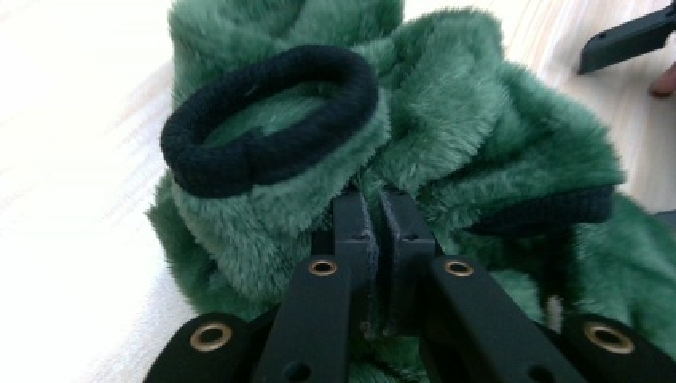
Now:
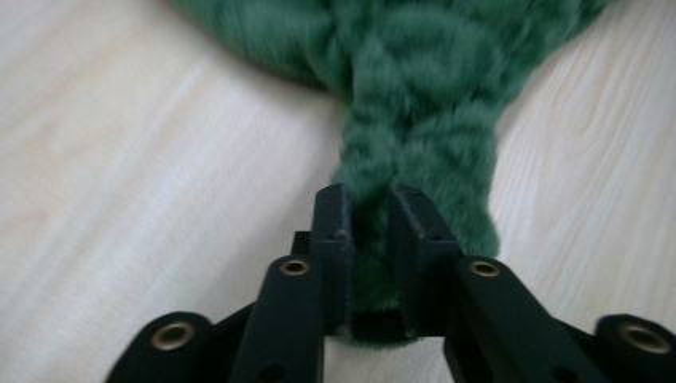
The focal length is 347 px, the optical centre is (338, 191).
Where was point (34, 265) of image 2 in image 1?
out of view
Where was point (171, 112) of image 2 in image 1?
out of view
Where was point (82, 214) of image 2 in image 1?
out of view
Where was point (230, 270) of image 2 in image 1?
out of view
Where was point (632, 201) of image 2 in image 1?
out of view
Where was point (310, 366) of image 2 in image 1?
on the gripper
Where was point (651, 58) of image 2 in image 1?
out of view
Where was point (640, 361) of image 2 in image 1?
on the gripper
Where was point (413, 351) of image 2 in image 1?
out of view
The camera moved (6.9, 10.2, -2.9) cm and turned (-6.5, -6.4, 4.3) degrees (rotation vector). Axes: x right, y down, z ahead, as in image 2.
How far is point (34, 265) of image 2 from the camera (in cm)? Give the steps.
Same point in image 1: out of view, so can't triangulate
Estimated depth ≈ 12.2 cm
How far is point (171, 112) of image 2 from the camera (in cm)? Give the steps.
Same point in image 1: out of view, so can't triangulate
Estimated depth ≈ 14.2 cm
